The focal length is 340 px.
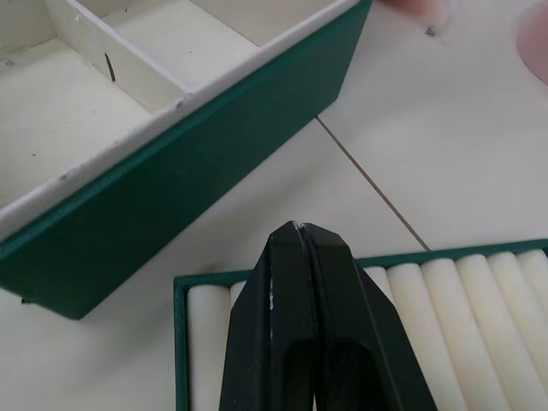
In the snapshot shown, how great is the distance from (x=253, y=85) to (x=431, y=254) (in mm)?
101

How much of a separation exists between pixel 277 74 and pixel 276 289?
9.0 cm

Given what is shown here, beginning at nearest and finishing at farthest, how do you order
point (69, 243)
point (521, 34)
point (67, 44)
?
point (69, 243), point (67, 44), point (521, 34)

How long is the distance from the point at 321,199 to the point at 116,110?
116 mm

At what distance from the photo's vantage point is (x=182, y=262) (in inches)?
5.62

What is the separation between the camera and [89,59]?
186 mm

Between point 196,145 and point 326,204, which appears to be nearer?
point 196,145

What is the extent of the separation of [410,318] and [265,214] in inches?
2.96

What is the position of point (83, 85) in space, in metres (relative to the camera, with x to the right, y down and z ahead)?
(-0.103, -0.065, 0.181)

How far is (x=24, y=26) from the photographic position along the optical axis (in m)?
0.18

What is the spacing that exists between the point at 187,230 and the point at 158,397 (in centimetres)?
6.5

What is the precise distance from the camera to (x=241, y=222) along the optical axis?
15.6 centimetres

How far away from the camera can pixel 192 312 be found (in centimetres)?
11.7

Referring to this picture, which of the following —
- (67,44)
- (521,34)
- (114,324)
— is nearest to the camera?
(114,324)

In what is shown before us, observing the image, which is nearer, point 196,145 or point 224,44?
point 196,145

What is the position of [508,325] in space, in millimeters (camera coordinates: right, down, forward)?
(92, 47, 130)

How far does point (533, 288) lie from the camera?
5.56 inches

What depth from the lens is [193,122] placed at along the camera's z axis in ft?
0.35

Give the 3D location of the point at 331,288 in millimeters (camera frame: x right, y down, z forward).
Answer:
(11, 16, 63)

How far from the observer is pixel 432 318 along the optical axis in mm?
129

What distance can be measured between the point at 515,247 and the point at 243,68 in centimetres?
14.0

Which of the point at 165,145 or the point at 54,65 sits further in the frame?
the point at 54,65

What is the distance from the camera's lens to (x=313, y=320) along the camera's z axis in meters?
0.06
